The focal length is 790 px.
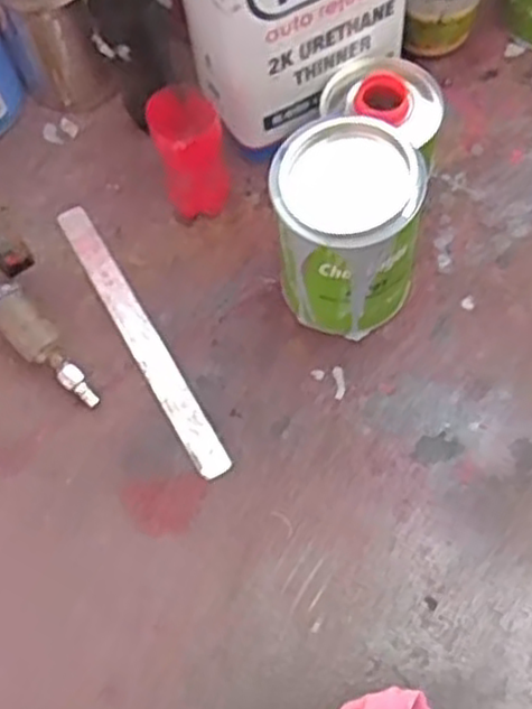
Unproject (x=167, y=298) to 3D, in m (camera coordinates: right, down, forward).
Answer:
(-0.083, -0.043, 0.704)

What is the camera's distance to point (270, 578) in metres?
0.585

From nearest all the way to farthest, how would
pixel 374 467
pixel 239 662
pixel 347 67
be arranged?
pixel 239 662
pixel 374 467
pixel 347 67

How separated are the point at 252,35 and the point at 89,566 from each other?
420 mm

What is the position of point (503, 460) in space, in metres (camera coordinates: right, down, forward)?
(0.189, 0.086, 0.614)

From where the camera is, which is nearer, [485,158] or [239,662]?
[239,662]

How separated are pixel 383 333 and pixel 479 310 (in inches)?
3.32

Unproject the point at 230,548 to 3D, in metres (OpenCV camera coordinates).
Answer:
(-0.028, 0.152, 0.599)

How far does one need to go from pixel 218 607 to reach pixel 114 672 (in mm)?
90

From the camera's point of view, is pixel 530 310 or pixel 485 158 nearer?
pixel 530 310

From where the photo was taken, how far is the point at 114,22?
2.282ft

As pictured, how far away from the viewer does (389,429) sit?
636 mm

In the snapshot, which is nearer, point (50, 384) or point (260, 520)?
point (260, 520)

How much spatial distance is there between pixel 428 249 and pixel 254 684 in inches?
15.52

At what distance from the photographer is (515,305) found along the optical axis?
679 mm

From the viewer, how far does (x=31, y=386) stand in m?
0.673

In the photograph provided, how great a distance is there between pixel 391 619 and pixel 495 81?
0.521 metres

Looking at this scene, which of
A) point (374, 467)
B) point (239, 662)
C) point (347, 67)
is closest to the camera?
point (239, 662)

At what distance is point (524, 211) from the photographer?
71.8 centimetres

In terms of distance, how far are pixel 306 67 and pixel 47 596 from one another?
47.3 centimetres

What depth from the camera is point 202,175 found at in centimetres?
70.9

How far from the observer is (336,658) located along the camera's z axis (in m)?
0.550

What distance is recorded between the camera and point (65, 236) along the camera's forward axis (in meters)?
0.748
